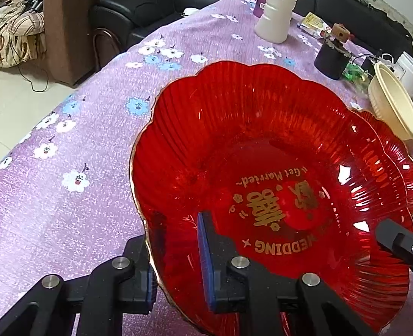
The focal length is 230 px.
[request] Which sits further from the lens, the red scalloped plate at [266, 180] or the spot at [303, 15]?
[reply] the spot at [303, 15]
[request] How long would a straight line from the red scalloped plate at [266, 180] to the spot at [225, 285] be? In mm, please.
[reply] around 107mm
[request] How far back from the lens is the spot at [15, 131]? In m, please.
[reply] around 0.98m
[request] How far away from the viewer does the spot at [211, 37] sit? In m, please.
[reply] around 0.31m
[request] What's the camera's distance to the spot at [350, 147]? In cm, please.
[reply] around 18cm
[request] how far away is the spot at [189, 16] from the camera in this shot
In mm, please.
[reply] around 364mm
